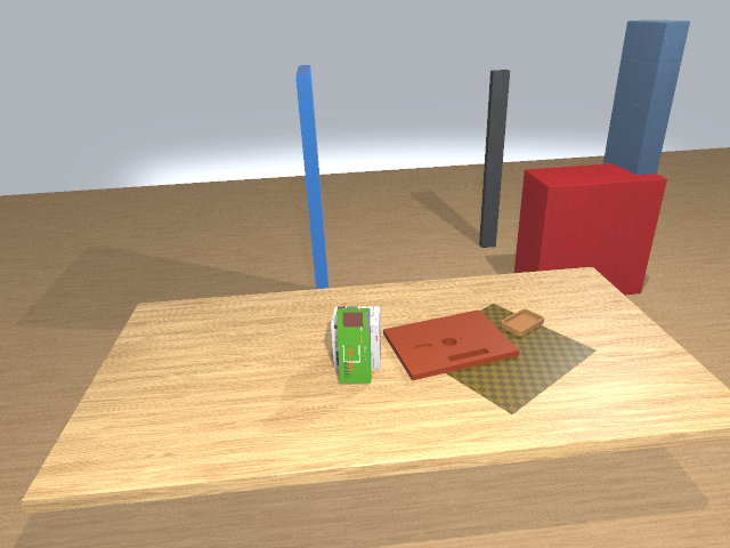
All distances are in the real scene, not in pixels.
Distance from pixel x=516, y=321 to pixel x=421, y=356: 240 mm
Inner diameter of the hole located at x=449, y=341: 28 mm
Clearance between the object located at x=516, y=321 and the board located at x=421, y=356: 19 mm
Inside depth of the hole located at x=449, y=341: 10 mm
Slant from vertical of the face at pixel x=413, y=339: 89°
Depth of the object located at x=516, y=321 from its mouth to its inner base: 8 mm
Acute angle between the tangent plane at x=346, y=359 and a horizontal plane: 76°
